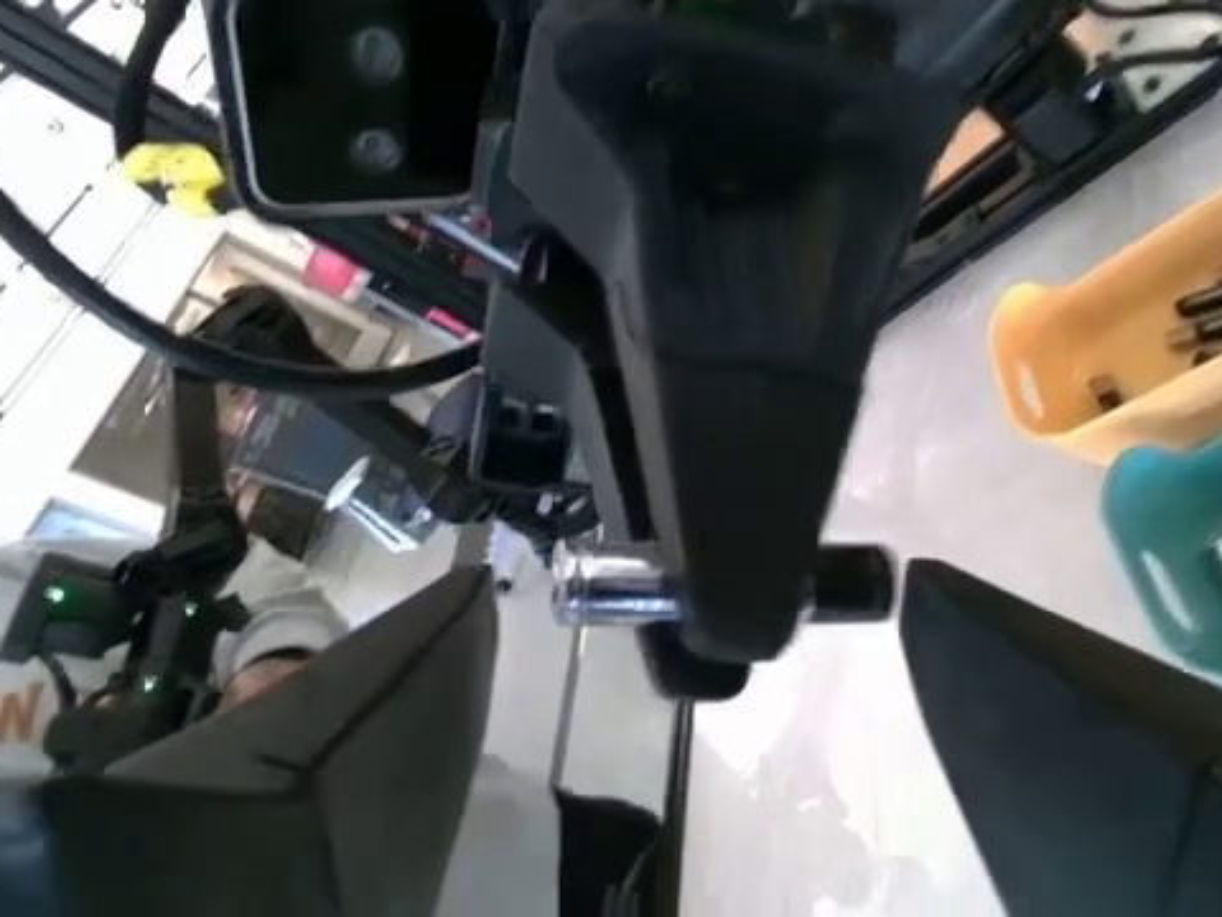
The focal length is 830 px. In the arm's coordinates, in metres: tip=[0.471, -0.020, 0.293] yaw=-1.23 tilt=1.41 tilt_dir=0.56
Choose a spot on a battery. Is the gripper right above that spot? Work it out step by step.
Battery: pixel (617, 592)
Where the gripper would land: (708, 597)
Error right in the picture: about -0.003 m
Error up in the picture: about -0.005 m
Picture right, in the arm's axes = (cos(yaw), sin(yaw)) = (cos(-1.23), sin(-1.23)) = (0.334, -0.942)
Picture up, in the arm's axes = (-sin(yaw), cos(yaw)) = (0.942, 0.334)
Move = error right * picture right + error up * picture up = -0.003 * (0.334, -0.942) + (-0.005) * (0.942, 0.334) = (-0.006, 0.001) m
New position = tip + move = (0.471, -0.020) + (-0.006, 0.001) = (0.465, -0.019) m
Length of the move = sqrt((-0.006)^2 + 0.001^2) = 0.006 m
Lined up (within 0.02 m)? 0.006 < 0.02, so yes
